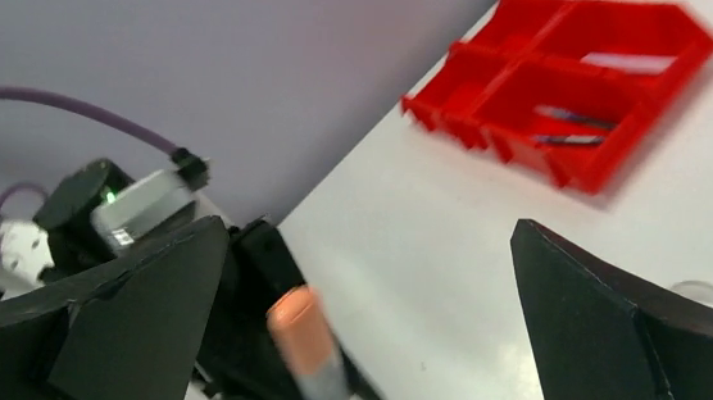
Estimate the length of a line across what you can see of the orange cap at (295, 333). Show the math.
True size ≈ 2.6 cm
Opposite edges: (274, 341), (326, 322)
Size in pixels = sqrt((326 - 274)^2 + (341 - 322)^2) = 55 px
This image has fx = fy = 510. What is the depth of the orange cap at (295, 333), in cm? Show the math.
Distance = focal length * true size / size in pixels = 510 * 2.6 / 55 = 24.1 cm
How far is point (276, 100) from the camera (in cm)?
81.1
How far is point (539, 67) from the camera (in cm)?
62.5
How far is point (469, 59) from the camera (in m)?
0.744
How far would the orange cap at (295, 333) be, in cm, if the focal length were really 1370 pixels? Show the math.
Distance = focal length * true size / size in pixels = 1370 * 2.6 / 55 = 64.8 cm
